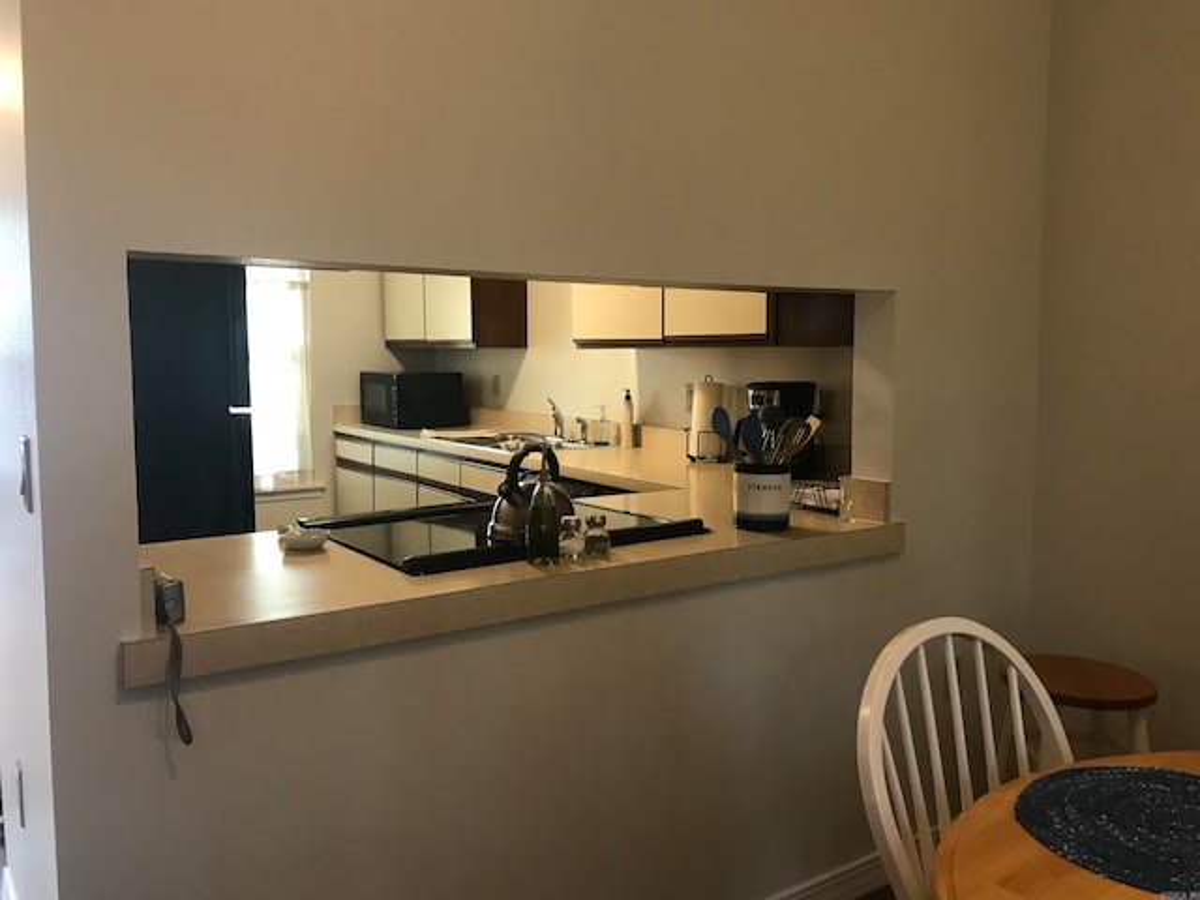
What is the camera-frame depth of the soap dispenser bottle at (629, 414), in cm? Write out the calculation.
Edge pixels: (629, 388), (627, 447)
True size parallel to the image plane ≈ 25.4 cm
Size in pixels = √((629 − 627)² + (447 − 388)²) = 59 px
Focal length ≈ 1010 px
Distance from the camera = focal length × true size ÷ size in pixels = 1010 × 25.4 ÷ 59 = 434.8 cm
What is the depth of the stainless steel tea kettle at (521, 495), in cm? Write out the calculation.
Edge pixels: (523, 444), (522, 543)
True size parallel to the image plane ≈ 21.7 cm
Size in pixels = √((523 − 522)² + (543 − 444)²) = 99 px
Distance from the camera = focal length × true size ÷ size in pixels = 1010 × 21.7 ÷ 99 = 221.4 cm
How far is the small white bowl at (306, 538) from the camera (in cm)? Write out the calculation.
Edge pixels: (278, 537), (328, 539)
True size parallel to the image plane ≈ 11.0 cm
Size in pixels = √((328 − 278)² + (539 − 537)²) = 50 px
Distance from the camera = focal length × true size ÷ size in pixels = 1010 × 11.0 ÷ 50 = 222.2 cm
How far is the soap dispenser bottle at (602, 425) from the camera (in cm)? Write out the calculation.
Edge pixels: (603, 405), (602, 445)
True size parallel to the image plane ≈ 18.4 cm
Size in pixels = √((603 − 602)² + (445 − 405)²) = 40 px
Distance from the camera = focal length × true size ÷ size in pixels = 1010 × 18.4 ÷ 40 = 464.6 cm
